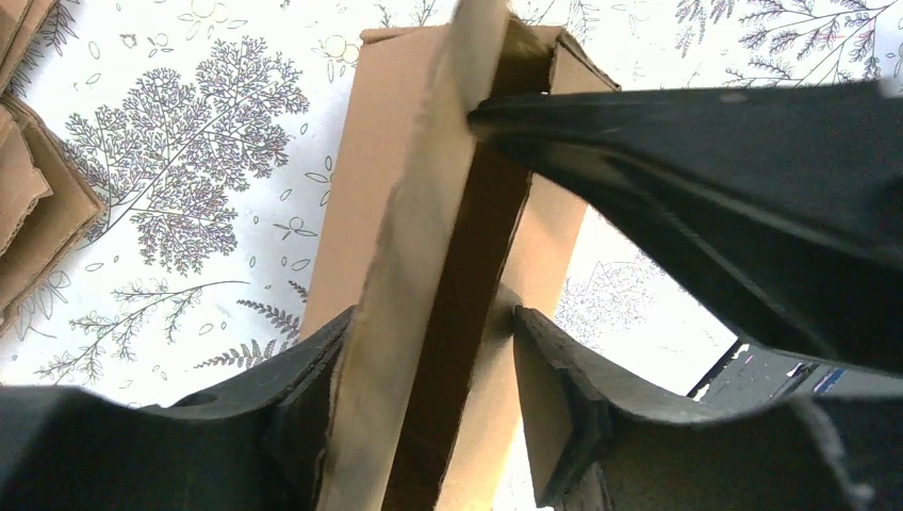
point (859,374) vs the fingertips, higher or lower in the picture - lower
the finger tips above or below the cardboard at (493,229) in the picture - below
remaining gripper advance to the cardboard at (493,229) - 0.01 m
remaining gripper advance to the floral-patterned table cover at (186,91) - 0.11 m
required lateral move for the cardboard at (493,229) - right
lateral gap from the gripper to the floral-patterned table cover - left: 0.12 m
